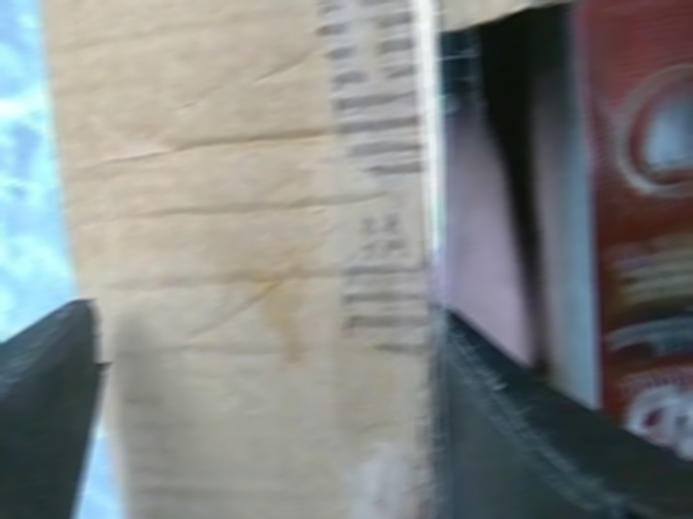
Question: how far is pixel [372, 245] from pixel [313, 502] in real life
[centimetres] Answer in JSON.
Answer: {"value_cm": 4.5}

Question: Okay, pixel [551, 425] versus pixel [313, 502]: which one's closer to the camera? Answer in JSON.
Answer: {"value": "pixel [551, 425]"}

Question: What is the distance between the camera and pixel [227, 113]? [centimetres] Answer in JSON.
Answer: {"value_cm": 14.2}

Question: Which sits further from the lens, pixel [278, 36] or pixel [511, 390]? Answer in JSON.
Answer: {"value": "pixel [278, 36]"}

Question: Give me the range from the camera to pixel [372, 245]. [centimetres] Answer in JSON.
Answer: {"value_cm": 13.9}

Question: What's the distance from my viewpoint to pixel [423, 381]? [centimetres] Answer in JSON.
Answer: {"value_cm": 14.0}

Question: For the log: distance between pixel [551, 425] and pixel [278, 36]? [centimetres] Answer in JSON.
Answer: {"value_cm": 7.6}

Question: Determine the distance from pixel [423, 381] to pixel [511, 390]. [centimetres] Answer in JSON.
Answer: {"value_cm": 3.5}

